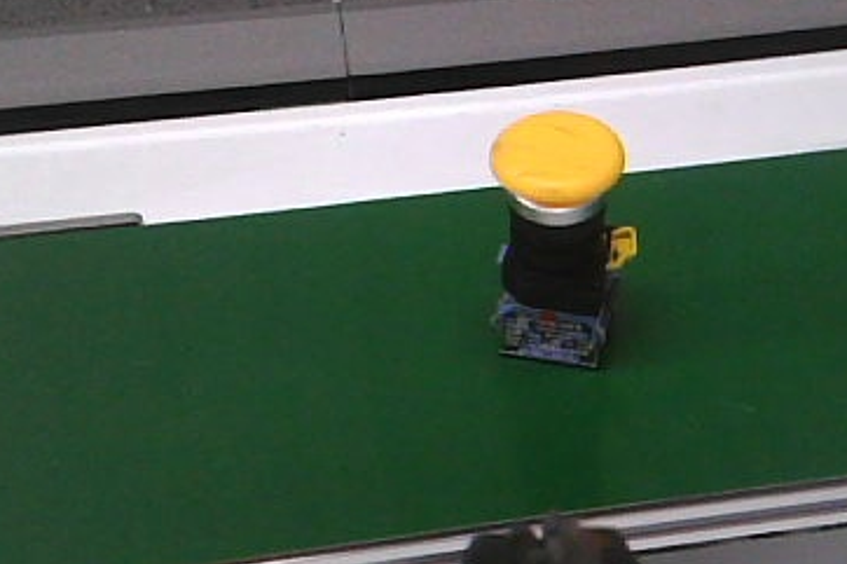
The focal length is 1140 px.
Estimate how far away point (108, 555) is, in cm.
31.6
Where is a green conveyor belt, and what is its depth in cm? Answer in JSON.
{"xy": [174, 396], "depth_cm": 35.6}
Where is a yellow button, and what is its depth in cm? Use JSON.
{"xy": [560, 160], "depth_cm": 31.5}
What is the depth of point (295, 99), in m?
0.584
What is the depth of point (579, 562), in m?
0.108
